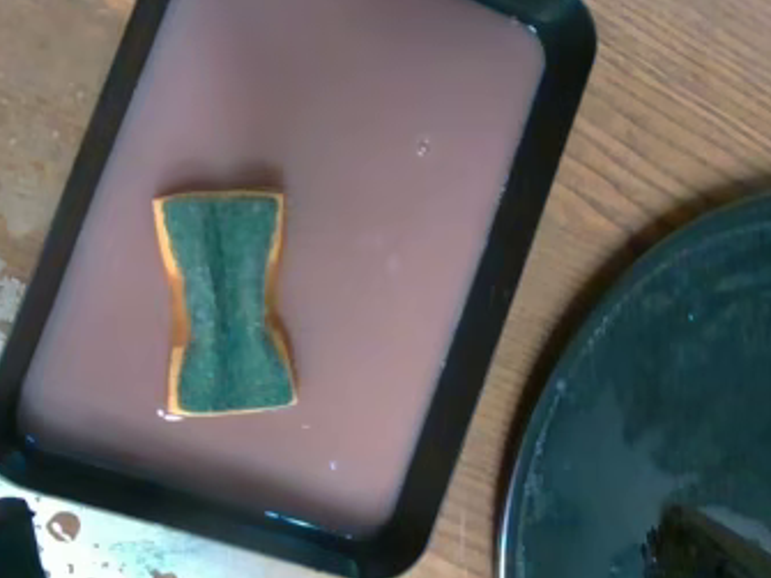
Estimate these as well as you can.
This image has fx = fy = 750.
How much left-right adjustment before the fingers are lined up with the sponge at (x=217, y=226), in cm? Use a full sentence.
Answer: The off-center distance of the sponge at (x=217, y=226) from the gripper centerline is 5.1 cm to the left.
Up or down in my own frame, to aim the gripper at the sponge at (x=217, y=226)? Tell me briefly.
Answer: Go down.
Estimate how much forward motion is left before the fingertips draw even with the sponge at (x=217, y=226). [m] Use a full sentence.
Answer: For the fingertips to be even with the sponge at (x=217, y=226), the arm must advance 0.212 m.
